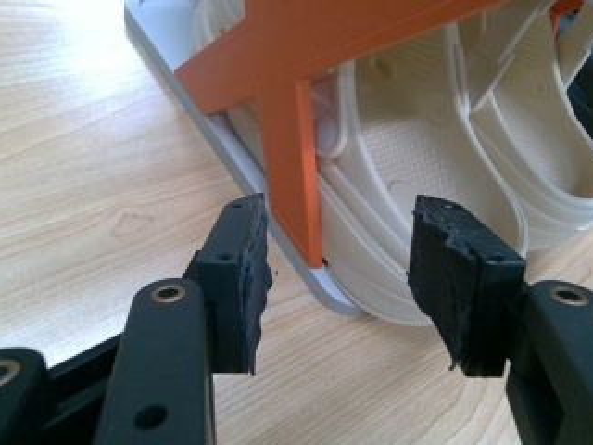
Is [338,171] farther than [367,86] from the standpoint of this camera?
No

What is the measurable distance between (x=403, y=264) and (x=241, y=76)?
0.111 m

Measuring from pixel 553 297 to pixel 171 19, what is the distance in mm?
281

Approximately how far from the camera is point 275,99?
0.561ft

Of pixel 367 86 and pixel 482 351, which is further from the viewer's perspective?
pixel 367 86

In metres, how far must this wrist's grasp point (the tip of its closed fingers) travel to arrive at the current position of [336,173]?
0.071

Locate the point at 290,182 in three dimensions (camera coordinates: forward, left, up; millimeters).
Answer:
(186, 3, 18)

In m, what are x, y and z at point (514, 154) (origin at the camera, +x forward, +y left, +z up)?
(0.215, -0.118, 0.037)

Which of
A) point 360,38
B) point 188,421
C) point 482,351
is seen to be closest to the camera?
point 188,421

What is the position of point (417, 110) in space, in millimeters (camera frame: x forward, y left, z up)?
(225, -68, 63)

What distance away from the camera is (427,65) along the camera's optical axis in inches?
8.43

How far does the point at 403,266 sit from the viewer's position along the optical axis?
16.5 centimetres

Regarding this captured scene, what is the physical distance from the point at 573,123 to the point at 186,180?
23.8 cm

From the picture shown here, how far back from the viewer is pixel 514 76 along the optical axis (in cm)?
26.9

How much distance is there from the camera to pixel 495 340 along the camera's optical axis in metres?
0.079

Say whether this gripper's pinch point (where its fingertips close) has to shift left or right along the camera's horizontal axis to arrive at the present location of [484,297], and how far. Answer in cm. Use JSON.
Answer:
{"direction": "right", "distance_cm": 2.5}

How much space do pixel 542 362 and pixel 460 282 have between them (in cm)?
2.1

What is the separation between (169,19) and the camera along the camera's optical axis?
0.882ft

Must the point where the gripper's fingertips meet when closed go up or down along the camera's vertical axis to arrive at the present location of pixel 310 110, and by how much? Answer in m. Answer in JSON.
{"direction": "up", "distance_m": 0.048}

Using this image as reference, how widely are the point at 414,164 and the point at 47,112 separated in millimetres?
199

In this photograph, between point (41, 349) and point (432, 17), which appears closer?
point (432, 17)

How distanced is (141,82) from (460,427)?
0.853 ft

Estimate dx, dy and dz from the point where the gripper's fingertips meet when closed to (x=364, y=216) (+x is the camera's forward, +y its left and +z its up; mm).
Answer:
(59, -18, 5)

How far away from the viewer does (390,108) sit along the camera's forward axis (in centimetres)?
23.4

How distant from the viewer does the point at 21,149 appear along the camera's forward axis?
0.657 ft

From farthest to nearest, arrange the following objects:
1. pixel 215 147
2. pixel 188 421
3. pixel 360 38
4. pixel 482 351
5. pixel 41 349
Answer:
pixel 215 147, pixel 41 349, pixel 360 38, pixel 482 351, pixel 188 421

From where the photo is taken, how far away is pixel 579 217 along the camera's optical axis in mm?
214
